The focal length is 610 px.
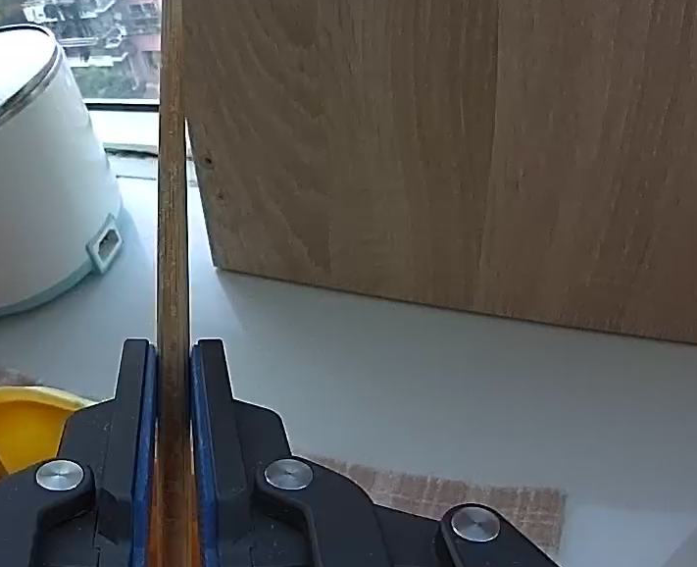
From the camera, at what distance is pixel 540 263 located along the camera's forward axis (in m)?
0.33

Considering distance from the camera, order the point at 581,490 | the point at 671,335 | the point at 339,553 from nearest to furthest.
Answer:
1. the point at 339,553
2. the point at 581,490
3. the point at 671,335

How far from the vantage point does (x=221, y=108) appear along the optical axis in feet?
1.05

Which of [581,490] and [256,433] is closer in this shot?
[256,433]

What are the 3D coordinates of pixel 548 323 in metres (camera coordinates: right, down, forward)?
(0.124, 0.027, 0.358)

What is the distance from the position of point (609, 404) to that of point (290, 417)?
0.18 m

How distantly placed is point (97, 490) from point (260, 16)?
10.14 inches

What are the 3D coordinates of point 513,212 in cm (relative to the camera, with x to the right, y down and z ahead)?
(8.9, -3.5, 31.4)

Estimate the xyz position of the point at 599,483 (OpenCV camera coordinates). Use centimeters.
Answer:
(13.8, 10.6, 28.9)

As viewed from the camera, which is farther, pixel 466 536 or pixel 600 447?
pixel 600 447

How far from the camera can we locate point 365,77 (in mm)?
286

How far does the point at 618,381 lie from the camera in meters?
0.33

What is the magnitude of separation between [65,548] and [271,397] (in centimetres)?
27.0

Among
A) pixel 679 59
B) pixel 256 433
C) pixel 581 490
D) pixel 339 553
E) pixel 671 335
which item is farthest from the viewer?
pixel 671 335

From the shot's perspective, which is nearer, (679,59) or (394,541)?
(394,541)

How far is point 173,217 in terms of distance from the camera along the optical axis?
12.5 cm

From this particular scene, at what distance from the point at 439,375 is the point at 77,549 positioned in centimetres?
28.7

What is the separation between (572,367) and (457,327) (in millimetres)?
75

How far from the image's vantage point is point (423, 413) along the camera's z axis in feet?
1.07

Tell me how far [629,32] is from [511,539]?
0.24 m

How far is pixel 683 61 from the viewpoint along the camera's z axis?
0.24 meters

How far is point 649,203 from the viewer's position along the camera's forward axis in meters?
0.29

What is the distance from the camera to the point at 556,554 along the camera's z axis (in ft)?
0.86
